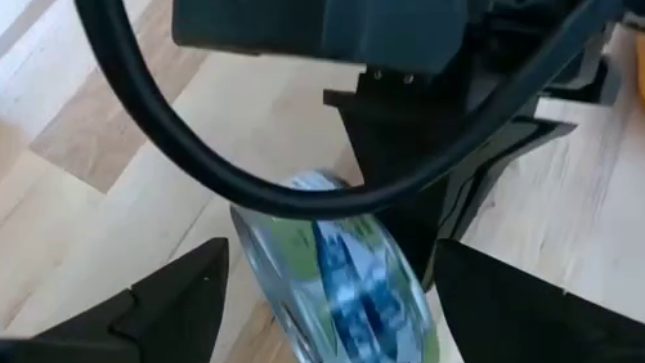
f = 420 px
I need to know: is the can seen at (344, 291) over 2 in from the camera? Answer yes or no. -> yes
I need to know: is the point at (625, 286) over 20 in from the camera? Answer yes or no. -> no
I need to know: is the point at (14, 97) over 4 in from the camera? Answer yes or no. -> yes
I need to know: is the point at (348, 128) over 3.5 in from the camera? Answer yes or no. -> yes
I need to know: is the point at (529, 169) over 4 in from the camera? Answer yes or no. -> yes
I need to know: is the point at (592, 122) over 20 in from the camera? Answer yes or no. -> no
